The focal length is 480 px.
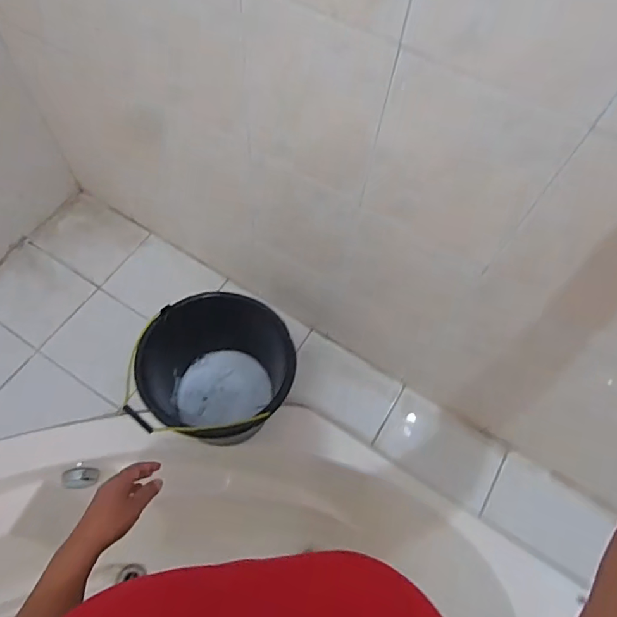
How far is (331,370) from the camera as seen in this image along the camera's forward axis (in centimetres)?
110.1

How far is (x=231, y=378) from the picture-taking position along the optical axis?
105.2 centimetres

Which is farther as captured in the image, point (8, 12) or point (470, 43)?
point (8, 12)

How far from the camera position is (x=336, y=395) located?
3.573ft

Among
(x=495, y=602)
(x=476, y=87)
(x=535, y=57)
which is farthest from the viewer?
(x=495, y=602)

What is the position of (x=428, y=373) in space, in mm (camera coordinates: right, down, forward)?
(252, 137, 1028)

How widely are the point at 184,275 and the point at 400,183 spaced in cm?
72.5

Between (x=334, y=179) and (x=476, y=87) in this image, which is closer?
(x=476, y=87)

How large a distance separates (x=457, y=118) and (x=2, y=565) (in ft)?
4.044

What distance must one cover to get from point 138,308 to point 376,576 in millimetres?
992

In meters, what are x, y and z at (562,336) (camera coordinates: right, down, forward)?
(0.350, 0.039, 0.682)

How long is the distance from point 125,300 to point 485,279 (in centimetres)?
84.8

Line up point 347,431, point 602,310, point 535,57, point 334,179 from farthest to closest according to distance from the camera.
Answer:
point 347,431 > point 334,179 > point 602,310 > point 535,57

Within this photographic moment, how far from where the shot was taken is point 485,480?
40.34 inches

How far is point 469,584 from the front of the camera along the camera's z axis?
0.897m

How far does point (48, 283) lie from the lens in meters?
1.145

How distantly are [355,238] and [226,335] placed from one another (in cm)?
42.2

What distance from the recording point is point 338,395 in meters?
1.089

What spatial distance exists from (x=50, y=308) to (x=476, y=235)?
0.968 meters

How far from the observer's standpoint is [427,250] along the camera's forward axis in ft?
2.408

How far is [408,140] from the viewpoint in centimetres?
59.0

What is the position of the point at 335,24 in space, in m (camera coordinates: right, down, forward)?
(0.029, -0.304, 0.515)

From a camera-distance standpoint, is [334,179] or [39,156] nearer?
[334,179]
